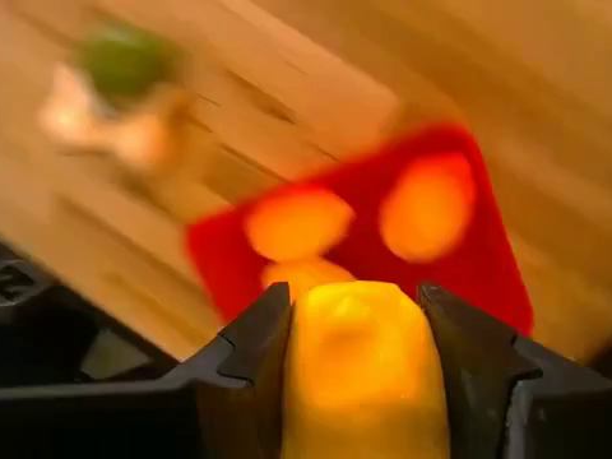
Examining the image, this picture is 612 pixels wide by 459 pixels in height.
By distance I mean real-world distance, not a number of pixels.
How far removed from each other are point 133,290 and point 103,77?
199mm

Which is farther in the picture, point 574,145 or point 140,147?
point 140,147

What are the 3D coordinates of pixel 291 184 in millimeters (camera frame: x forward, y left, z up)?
(298, 10, 33)

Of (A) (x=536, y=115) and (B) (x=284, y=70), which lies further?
(B) (x=284, y=70)

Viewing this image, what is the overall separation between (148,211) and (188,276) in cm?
6.4

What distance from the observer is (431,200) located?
22.9 cm

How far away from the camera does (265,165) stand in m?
0.300

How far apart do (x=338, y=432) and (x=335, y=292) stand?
0.093 ft

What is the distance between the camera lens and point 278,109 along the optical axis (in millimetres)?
281

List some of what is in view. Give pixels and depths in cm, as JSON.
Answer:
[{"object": "yellow lemon", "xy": [360, 357], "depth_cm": 7.9}]

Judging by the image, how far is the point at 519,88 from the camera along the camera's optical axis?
0.752 ft

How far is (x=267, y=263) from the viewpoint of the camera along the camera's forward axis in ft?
0.933

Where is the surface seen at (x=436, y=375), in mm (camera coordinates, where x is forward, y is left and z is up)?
(81, -26, -29)

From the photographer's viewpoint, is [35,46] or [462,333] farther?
[35,46]

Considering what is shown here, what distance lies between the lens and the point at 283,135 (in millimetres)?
287

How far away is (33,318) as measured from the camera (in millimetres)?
398

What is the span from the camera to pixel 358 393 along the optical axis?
7.5cm

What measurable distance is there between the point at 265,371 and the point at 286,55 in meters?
0.242
